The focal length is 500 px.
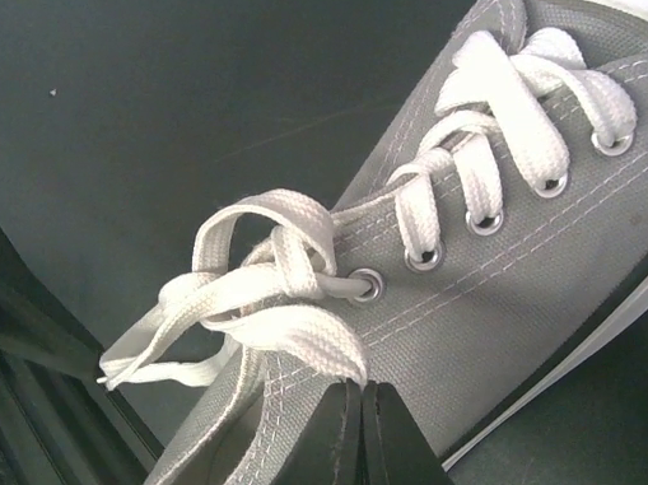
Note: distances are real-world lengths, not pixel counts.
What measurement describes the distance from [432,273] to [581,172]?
40mm

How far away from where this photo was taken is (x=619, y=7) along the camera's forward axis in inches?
4.36

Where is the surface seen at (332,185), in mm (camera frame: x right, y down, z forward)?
(4, -23, 202)

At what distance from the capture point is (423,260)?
0.117 metres

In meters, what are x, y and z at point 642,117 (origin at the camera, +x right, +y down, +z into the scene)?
(0.069, -0.027, 0.104)

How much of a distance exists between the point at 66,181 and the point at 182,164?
11.1 centimetres

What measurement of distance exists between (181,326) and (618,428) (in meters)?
0.118

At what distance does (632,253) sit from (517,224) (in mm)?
28

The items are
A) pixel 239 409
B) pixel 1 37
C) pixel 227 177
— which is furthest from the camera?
pixel 1 37

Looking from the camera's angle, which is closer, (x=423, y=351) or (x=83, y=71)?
(x=423, y=351)

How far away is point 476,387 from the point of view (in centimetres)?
12.1

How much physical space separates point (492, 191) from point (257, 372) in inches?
2.96

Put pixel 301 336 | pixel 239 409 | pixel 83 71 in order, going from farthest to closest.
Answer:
pixel 83 71 > pixel 239 409 > pixel 301 336

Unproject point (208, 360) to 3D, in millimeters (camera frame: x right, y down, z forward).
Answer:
(-47, 48, 205)

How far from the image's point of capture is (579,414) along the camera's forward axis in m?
0.137

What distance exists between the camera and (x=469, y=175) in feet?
0.358

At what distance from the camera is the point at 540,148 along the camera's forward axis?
0.343ft

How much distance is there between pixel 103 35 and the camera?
1.093 feet

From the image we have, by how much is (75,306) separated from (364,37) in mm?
216

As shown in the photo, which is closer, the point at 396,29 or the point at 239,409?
the point at 239,409

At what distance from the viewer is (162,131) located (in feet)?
0.901

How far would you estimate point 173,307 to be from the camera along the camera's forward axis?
120mm

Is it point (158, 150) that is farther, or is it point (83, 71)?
point (83, 71)
